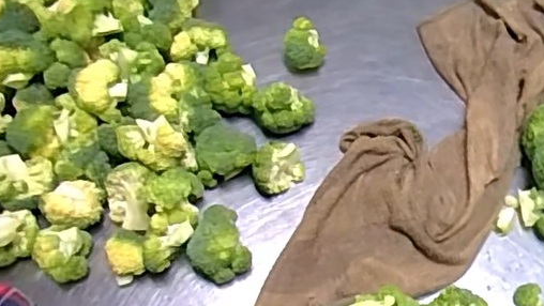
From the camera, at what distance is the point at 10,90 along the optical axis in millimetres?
615

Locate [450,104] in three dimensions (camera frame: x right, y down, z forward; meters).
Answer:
(0.181, -0.049, 0.626)

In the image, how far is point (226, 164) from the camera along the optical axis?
0.57m

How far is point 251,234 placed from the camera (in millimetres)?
572

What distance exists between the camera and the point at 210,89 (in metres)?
0.61

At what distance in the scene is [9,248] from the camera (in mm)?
563

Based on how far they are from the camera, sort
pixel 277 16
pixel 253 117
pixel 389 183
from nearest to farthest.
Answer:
pixel 389 183 < pixel 253 117 < pixel 277 16

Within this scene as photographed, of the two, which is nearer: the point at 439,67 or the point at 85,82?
the point at 85,82

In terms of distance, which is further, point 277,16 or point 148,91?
point 277,16

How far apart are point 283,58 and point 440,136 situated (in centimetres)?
18.2

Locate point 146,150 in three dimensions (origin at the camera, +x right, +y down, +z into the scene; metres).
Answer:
(-0.106, -0.001, 0.550)

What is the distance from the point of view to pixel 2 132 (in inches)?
23.60

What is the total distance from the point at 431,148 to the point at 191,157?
0.23 metres

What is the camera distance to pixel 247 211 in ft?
1.93

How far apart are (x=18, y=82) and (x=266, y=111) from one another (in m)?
0.23

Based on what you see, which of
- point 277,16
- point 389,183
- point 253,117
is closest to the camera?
point 389,183

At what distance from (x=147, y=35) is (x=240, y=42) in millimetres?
102

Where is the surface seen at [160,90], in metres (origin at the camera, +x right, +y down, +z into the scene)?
(-0.102, -0.057, 0.601)

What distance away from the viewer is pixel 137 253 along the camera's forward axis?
53.2 centimetres

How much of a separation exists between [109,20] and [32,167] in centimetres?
15.6

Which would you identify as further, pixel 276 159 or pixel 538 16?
pixel 538 16

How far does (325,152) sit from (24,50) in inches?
11.36

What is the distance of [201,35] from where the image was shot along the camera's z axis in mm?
658
